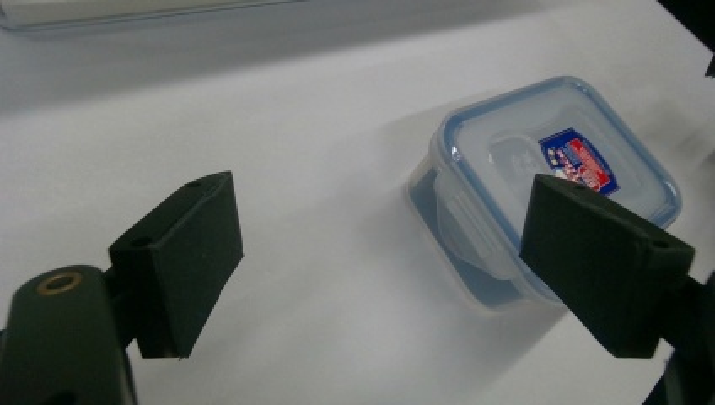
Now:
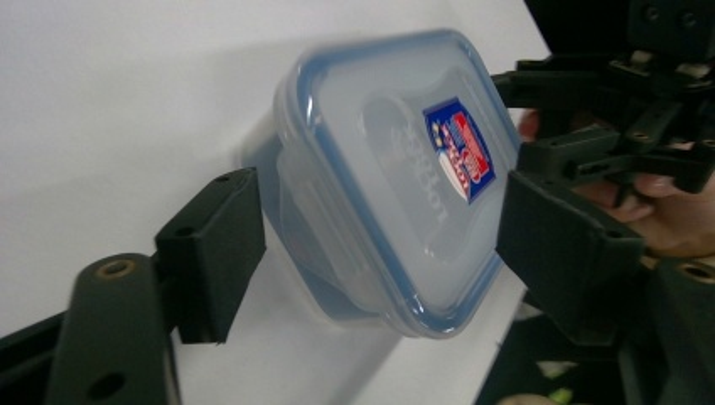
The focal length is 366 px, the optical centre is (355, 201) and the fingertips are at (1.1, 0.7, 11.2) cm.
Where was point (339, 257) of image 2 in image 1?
[480, 242]
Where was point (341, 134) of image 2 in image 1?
[475, 162]
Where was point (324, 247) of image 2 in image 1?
[469, 237]
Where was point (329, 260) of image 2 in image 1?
[474, 247]
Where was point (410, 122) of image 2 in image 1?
[528, 150]
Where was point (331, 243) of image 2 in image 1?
[473, 233]
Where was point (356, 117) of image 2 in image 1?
[485, 150]
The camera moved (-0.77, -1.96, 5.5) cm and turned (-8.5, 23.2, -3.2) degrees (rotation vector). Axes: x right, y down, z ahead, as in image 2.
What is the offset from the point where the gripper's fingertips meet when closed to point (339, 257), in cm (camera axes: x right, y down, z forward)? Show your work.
Same point in image 1: (480, 242)
Lens distortion: small
With the camera's turn undone = (480, 242) rotated by (8.5, -23.2, 3.2) degrees = (326, 189)
Parallax in y = 189 − 257 = -68 px
Pixels from centre = 189 − 201 = -12 px
Depth = (focal length × move down − pixels from centre × move ahead) / parallax = (366 × (-1.96) − (-12) × 5.5) / (-68) = (-717.36 − (-66)) / (-68) = -651.36 / (-68) = 9.6 cm
Right of the camera = (x − centre x) × depth / focal length = (339 − 355) × 9.6 / 366 = -0.4 cm
Down from the camera = (y − centre y) × depth / focal length = (257 − 201) × 9.6 / 366 = 1.5 cm
Offset = (right, down, depth) − fingertips = (-0.4, 1.5, 9.6) − (1.1, 0.7, 11.2) = (-1.5, 0.8, -1.6) cm
Is that point where the fingertips would close? yes
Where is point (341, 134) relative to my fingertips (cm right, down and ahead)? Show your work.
Same point in image 1: (475, 162)
Lens distortion: small
With the camera's turn undone = (475, 162) rotated by (8.5, -23.2, 3.2) degrees = (327, 111)
Parallax in y = 111 − 134 = -23 px
Pixels from centre = 111 − 201 = -90 px
Depth = (focal length × move down − pixels from centre × move ahead) / parallax = (366 × (-1.96) − (-90) × 5.5) / (-23) = (-717.36 − (-495)) / (-23) = -222.36 / (-23) = 9.7 cm
Right of the camera = (x − centre x) × depth / focal length = (341 − 355) × 9.7 / 366 = -0.4 cm
Down from the camera = (y − centre y) × depth / focal length = (134 − 201) × 9.7 / 366 = -1.8 cm
Offset = (right, down, depth) − fingertips = (-0.4, -1.8, 9.7) − (1.1, 0.7, 11.2) = (-1.5, -2.5, -1.5) cm
Is that point where the fingertips would close? no
